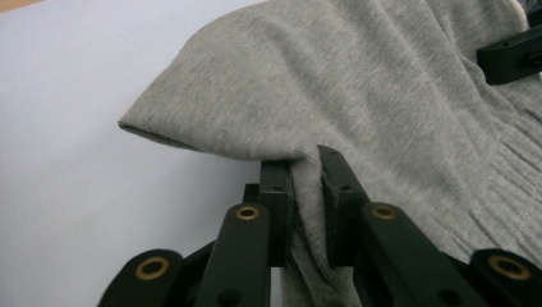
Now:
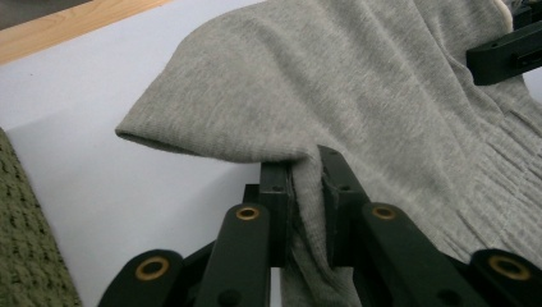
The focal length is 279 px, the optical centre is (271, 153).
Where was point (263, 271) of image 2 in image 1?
on the gripper
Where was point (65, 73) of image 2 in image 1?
[17, 49]
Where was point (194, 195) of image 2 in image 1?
[170, 209]
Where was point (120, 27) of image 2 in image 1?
out of view
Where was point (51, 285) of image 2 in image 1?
out of view
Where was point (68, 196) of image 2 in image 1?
[2, 208]
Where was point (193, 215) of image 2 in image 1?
[166, 237]
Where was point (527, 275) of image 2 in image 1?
on the gripper
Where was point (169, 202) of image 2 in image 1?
[136, 219]
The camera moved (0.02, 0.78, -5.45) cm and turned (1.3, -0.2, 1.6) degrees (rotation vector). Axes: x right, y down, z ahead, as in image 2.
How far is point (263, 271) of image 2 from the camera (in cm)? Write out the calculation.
Same point in image 1: it moves with the camera, so can't triangulate
Depth by eye ≈ 5.2 cm
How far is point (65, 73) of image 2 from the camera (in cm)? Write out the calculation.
Same point in image 1: (17, 49)
Lens distortion: small
Without the rotation = (17, 49) rotated by (-1.3, 0.2, -1.6) degrees = (18, 63)
Shift in x = 18 - 65 = -47 px
Pixels from centre = 18 - 271 = -253 px
Depth = (focal length · move right - pixels from centre · move ahead) / shift = (279 · 0.02 - (-253) · (-5.45)) / (-47) = (5.58 - 1378.85) / (-47) = -1373.27 / (-47) = 29.2 cm
